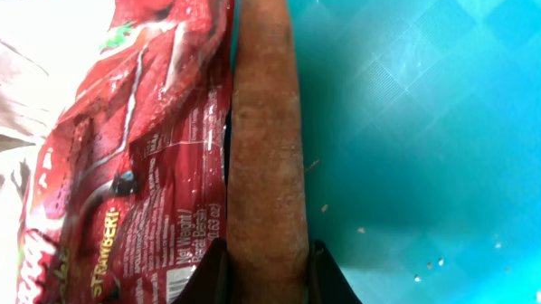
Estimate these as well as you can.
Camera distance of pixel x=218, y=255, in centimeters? Its depth is about 8.0 cm.
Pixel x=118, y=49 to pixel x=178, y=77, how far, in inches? 0.7 in or so.
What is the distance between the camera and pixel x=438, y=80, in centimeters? Somewhere near 8.7 cm.
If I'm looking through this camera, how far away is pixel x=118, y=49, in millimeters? It's 74 mm away.
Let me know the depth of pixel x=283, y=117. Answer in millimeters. Roughly 81 mm from the viewpoint.
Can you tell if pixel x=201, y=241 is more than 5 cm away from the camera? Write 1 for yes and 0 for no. 1
